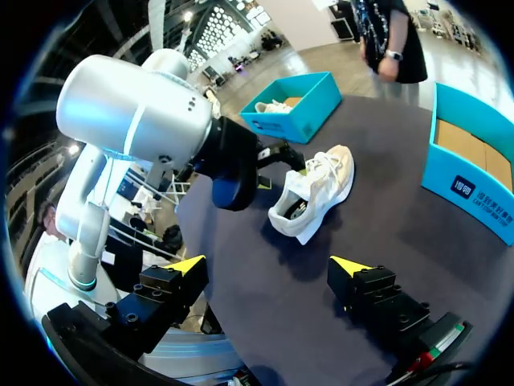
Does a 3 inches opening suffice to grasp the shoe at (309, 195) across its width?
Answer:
no
